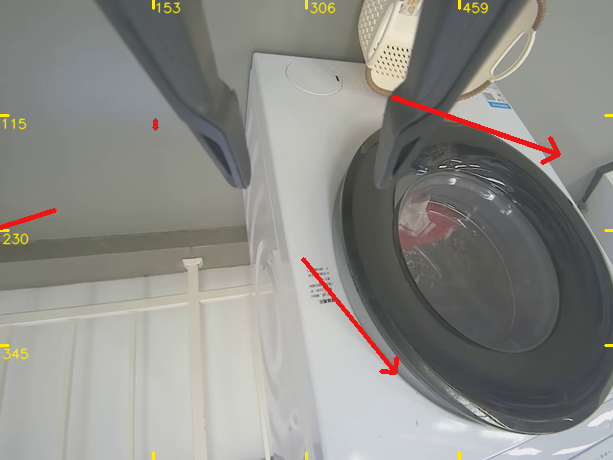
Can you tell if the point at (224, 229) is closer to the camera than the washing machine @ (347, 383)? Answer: No.
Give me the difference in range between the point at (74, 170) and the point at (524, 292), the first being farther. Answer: by 27.8 cm
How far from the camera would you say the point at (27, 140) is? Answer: About 64.8 cm from the camera.
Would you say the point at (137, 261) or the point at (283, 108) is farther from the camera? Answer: Probably the point at (137, 261).
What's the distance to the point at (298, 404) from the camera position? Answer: Roughly 36.3 cm from the viewpoint.
